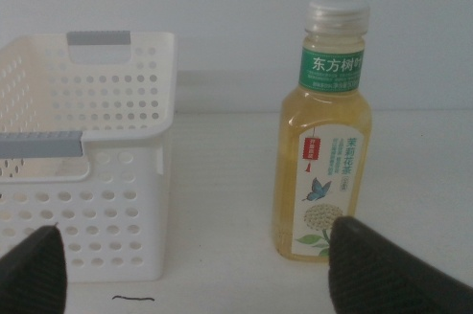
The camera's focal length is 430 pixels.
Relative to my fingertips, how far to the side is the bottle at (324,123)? Lining my fingers up with the bottle at (324,123) takes a sideways move of 91 mm to the right.
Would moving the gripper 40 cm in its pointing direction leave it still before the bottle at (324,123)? no
